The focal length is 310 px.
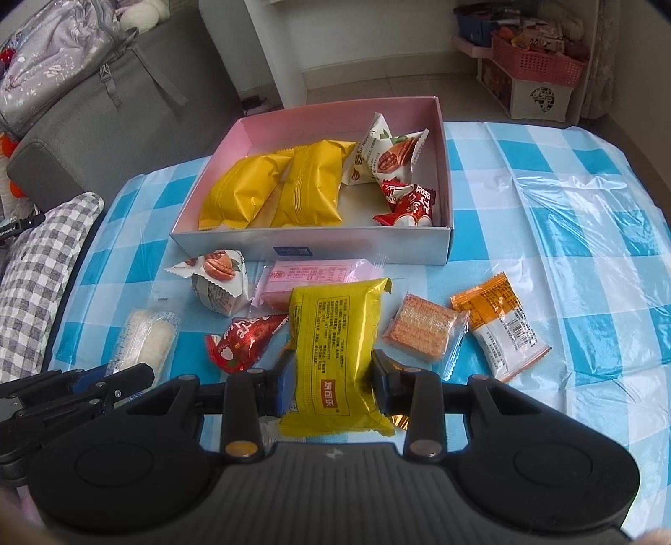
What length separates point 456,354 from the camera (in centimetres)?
19.7

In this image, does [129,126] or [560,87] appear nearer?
[129,126]

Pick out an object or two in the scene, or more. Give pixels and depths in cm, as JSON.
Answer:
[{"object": "pink box", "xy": [310, 247], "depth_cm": 24.7}, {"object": "yellow packet", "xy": [336, 348], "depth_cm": 13.3}]

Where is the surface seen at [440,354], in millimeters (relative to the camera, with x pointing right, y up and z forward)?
(69, -44, 189)

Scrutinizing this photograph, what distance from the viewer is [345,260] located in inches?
9.02

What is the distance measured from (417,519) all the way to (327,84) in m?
1.334

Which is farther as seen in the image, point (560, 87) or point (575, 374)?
point (560, 87)

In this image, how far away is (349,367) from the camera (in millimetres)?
128

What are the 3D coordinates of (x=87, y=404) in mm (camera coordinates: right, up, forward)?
(-133, -65, 121)

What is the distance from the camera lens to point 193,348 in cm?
25.7

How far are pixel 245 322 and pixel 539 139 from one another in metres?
0.391

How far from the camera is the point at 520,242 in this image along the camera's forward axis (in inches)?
9.22

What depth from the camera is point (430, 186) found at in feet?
0.921

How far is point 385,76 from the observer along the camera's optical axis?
40.95 inches

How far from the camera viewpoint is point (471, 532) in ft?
0.108

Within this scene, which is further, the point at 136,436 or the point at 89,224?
the point at 89,224

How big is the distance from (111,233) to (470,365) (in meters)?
0.475

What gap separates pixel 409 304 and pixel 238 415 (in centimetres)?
16.0
